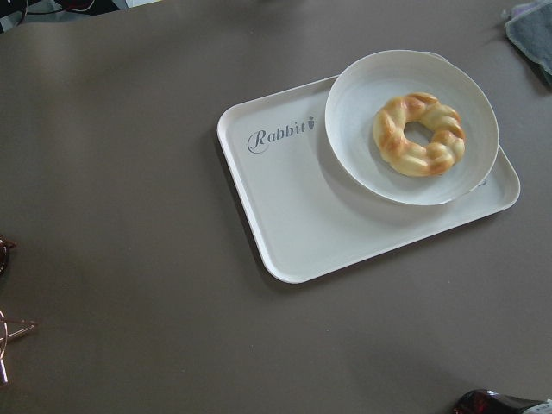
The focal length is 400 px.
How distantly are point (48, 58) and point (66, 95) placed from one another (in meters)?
0.06

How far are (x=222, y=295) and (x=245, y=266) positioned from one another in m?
0.04

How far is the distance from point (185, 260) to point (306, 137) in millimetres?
198

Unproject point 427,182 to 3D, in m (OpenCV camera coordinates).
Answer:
(0.171, -0.030, 0.454)

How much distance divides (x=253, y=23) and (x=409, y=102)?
9.06 inches

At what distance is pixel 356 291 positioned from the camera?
42.0cm

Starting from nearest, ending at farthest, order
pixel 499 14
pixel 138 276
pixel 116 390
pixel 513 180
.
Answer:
pixel 116 390 → pixel 138 276 → pixel 513 180 → pixel 499 14

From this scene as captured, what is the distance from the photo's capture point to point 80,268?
1.377ft

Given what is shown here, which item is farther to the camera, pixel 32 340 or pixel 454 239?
pixel 454 239

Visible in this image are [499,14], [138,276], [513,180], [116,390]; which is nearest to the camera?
[116,390]

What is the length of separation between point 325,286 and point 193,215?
0.16 metres

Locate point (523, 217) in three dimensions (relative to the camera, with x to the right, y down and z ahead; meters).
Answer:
(0.279, 0.010, 0.451)

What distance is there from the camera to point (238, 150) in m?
0.47

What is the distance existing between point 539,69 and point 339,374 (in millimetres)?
460

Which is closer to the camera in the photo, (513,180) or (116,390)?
(116,390)

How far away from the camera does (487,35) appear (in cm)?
53.3

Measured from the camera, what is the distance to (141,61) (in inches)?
19.87

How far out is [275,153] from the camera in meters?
0.47

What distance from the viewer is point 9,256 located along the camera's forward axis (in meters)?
0.42

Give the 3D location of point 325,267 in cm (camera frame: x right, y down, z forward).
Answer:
(5.2, 6.2, 42.4)

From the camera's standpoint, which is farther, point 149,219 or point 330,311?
point 149,219

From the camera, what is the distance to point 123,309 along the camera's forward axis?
0.41m

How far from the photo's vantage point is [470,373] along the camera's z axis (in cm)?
39.7
